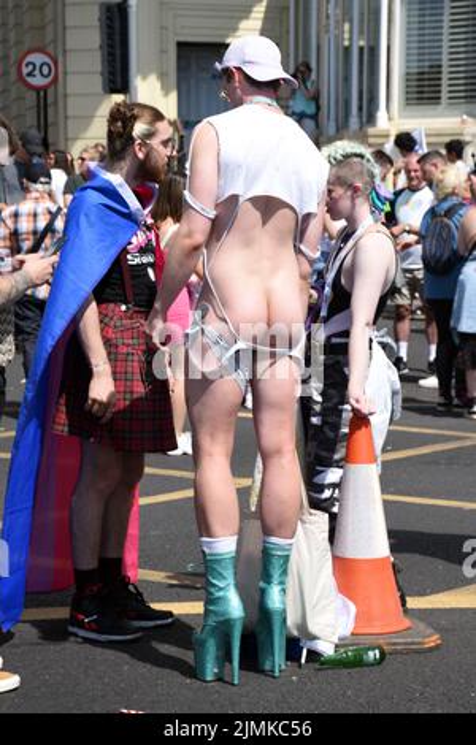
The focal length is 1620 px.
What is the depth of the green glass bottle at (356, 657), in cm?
547.3
